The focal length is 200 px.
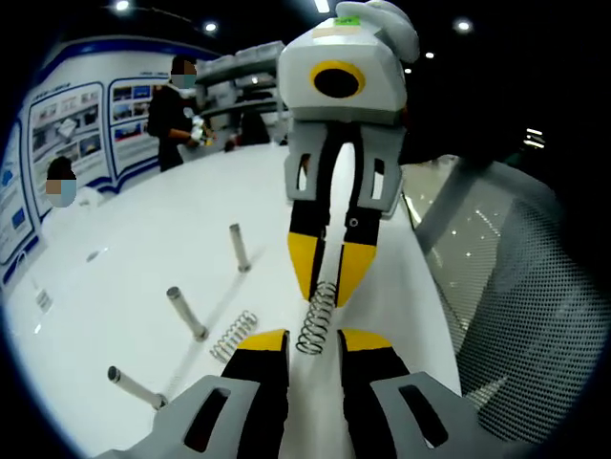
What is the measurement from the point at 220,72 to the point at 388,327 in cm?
282.8

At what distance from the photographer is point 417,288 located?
0.20 meters

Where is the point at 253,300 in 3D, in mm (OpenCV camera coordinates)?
(-57, 65, 190)

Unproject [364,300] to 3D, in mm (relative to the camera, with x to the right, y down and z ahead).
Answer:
(54, 65, 188)

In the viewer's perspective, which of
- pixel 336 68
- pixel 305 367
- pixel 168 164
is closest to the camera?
pixel 336 68

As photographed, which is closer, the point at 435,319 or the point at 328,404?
the point at 328,404

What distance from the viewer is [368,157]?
0.12 meters

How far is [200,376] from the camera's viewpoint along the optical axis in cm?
11.4

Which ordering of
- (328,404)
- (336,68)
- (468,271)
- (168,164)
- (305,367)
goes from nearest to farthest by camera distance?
(336,68) < (328,404) < (305,367) < (468,271) < (168,164)

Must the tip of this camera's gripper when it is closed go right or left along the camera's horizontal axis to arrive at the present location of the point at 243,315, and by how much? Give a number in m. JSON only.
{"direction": "left", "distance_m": 0.066}

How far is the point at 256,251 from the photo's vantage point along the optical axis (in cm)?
26.3

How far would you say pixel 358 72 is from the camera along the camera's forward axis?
7.1 cm

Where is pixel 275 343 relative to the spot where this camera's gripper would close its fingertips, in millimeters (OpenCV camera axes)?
(-21, -5, -26)

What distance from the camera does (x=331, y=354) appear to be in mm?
141

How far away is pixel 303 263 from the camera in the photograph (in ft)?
0.43

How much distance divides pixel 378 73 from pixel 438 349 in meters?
0.20

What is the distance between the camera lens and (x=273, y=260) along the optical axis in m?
0.25

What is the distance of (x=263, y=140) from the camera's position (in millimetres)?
2019

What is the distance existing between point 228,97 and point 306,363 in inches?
115.53

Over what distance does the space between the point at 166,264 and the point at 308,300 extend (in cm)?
22.4

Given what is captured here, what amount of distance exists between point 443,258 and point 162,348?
35.2 cm

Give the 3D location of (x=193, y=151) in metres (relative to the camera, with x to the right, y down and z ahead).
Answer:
(-0.843, -0.603, 1.199)

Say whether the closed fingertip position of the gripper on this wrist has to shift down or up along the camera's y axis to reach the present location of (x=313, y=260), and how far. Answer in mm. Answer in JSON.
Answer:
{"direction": "up", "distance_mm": 42}

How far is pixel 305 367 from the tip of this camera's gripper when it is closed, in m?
0.04

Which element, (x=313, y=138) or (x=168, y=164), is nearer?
(x=313, y=138)

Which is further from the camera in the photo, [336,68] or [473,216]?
[473,216]
